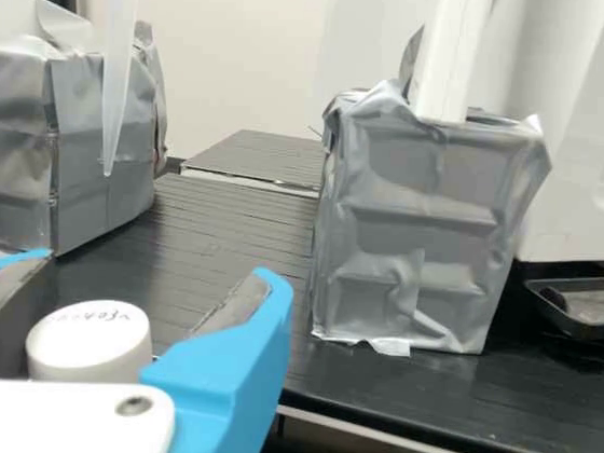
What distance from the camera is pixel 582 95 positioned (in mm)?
221

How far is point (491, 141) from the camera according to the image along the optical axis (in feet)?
0.653

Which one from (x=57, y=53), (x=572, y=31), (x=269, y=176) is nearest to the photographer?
(x=572, y=31)

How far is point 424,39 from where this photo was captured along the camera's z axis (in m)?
0.206

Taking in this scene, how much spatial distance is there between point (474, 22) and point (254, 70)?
873 millimetres

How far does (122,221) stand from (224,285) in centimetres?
10.2

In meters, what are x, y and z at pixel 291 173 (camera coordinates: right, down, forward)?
(-0.012, -0.060, 0.523)

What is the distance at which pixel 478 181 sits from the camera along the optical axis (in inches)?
8.12

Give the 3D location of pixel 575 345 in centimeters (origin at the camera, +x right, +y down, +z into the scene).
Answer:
(14.6, 6.4, 25.7)

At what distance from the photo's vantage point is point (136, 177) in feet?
1.073

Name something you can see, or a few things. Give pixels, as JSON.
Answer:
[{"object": "white bottle cap", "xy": [90, 341]}]

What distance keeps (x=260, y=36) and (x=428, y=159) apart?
34.22 inches

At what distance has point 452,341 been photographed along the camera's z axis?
9.27 inches

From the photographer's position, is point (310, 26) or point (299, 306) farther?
point (310, 26)

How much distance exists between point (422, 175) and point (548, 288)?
0.327 ft

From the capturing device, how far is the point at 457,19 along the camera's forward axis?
0.617 ft

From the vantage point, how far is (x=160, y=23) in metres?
1.013

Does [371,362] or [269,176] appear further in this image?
[269,176]
